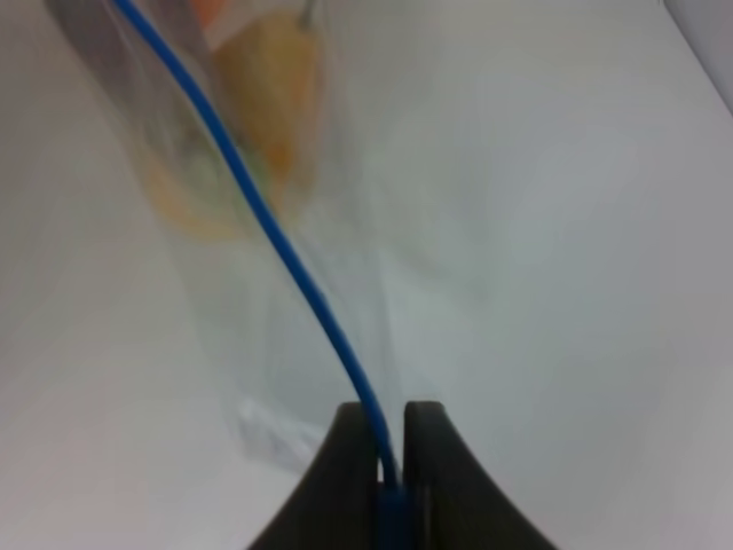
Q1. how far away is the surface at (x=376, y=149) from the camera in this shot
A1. 0.349m

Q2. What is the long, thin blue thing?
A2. A blue cable or cord-like strand

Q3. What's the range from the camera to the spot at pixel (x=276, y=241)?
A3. 0.340m

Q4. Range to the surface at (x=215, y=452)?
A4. 0.339m

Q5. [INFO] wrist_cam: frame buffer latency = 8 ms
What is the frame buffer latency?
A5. The frame buffer latency is 8 ms.

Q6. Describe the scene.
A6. A blurry close view shows a pale, whitish surface with a translucent, plastic-looking item holding orange and greenish shapes near the top left. A long blue strand curves down across the view to the dark gripper jaws at the bottom.

